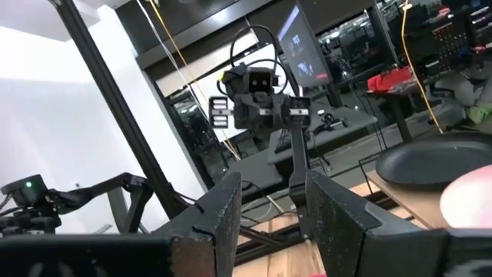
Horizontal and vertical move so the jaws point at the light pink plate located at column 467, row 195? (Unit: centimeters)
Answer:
27.8 centimeters right and 13.1 centimeters down, then it's aligned.
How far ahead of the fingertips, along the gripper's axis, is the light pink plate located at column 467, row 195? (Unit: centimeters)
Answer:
Roughly 18.7 centimeters.
